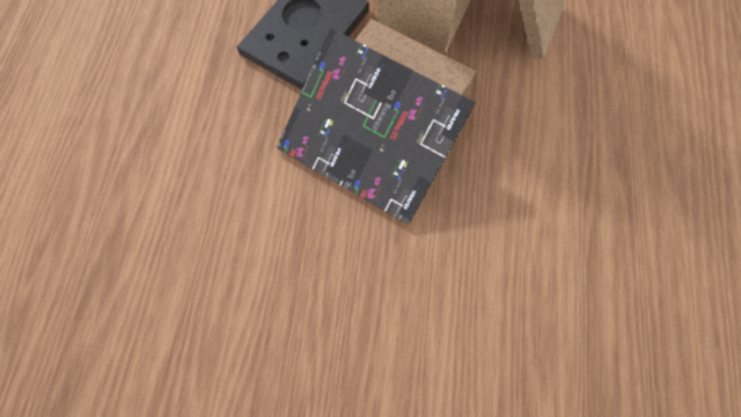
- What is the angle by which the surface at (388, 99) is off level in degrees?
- 31°
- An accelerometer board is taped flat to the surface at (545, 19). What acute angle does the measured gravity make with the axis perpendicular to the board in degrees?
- 64°
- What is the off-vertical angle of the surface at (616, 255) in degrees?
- 90°
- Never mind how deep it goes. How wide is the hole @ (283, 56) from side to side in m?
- 0.01m
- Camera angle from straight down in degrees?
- 20°
